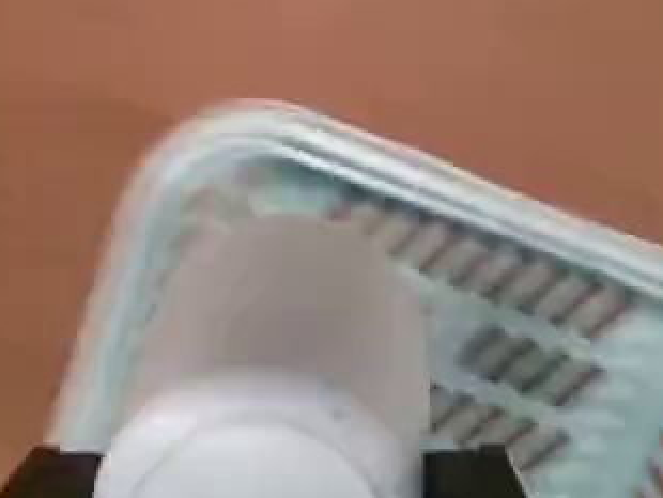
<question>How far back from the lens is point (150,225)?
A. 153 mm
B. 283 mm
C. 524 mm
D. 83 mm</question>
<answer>B. 283 mm</answer>
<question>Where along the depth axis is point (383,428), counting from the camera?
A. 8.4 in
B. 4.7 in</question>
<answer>B. 4.7 in</answer>
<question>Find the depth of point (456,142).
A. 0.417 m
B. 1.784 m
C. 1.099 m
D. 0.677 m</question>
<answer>A. 0.417 m</answer>
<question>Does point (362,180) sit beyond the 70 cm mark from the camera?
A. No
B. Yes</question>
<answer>A. No</answer>
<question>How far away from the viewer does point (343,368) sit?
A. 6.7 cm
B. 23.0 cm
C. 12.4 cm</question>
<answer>C. 12.4 cm</answer>
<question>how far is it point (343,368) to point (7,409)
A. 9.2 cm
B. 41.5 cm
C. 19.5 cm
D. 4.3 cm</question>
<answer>B. 41.5 cm</answer>
